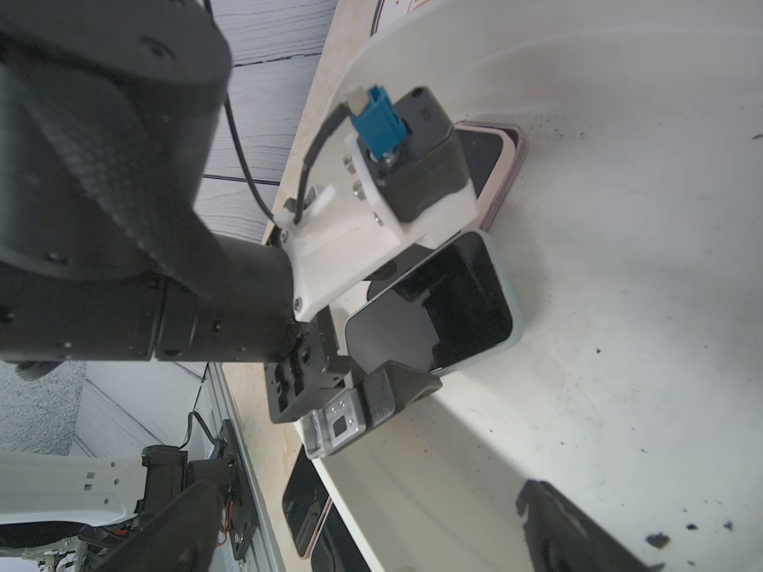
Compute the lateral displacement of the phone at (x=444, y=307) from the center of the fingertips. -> 48 millimetres right
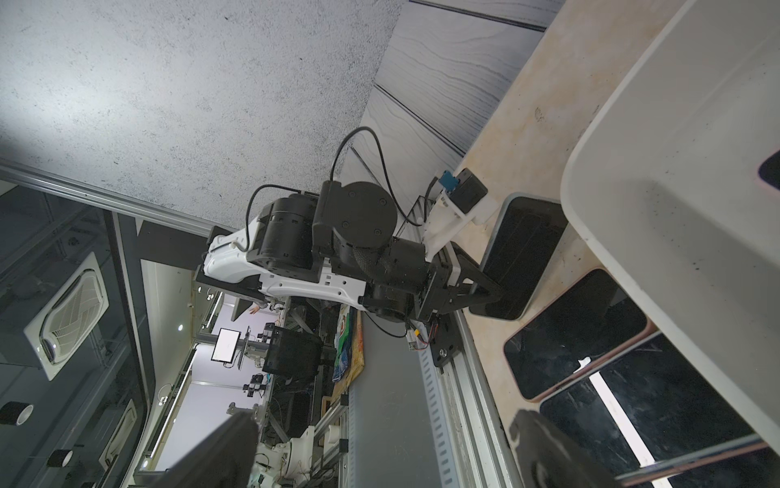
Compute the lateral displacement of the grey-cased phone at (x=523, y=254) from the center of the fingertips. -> 151 millimetres right
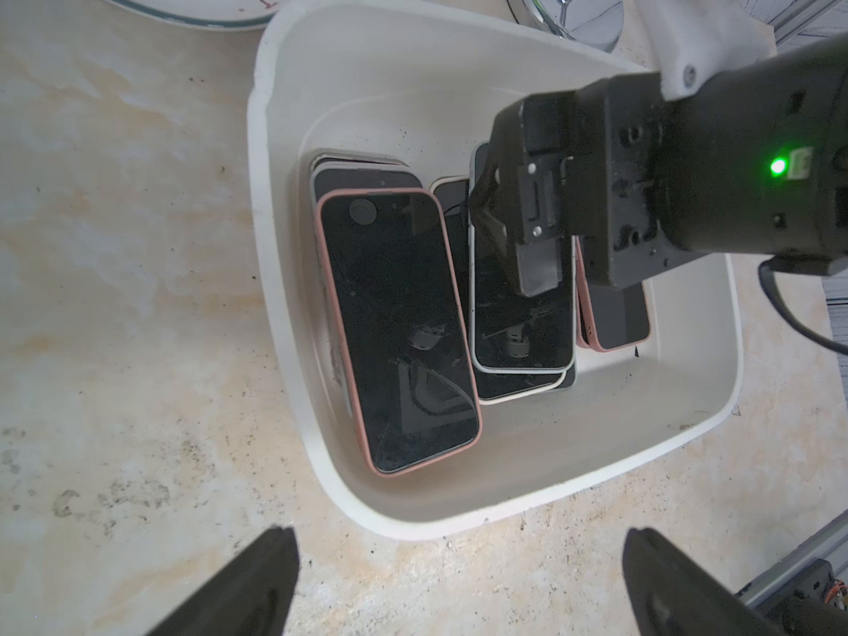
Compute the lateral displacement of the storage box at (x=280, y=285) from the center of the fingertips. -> 74 millimetres left
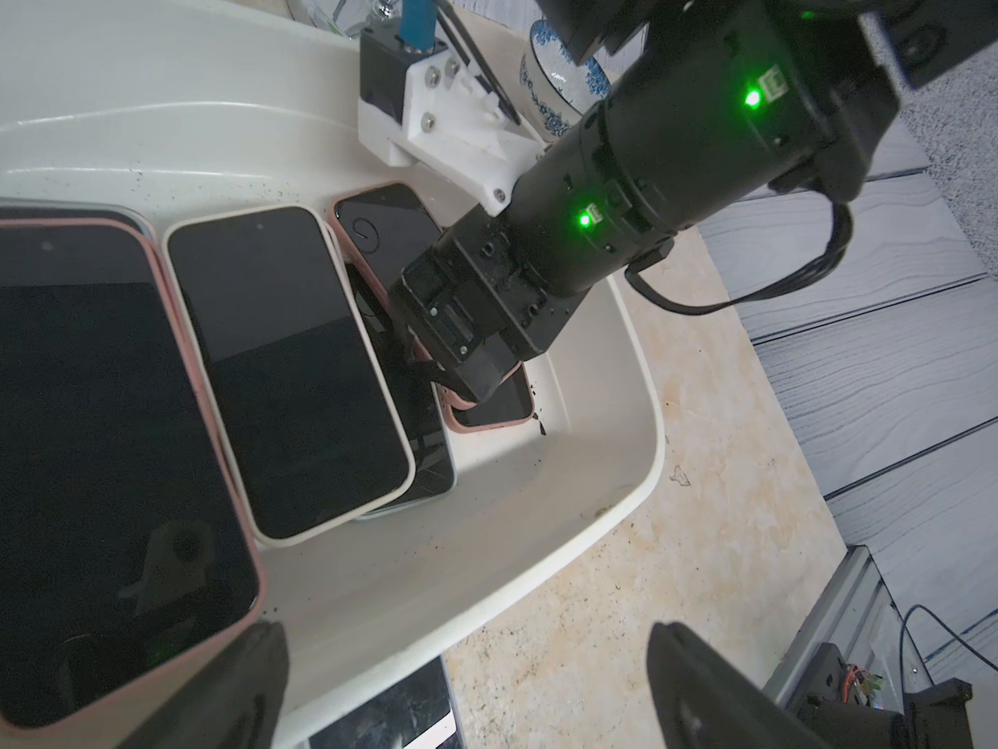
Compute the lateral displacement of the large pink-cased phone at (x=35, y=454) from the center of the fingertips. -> 125 millimetres left
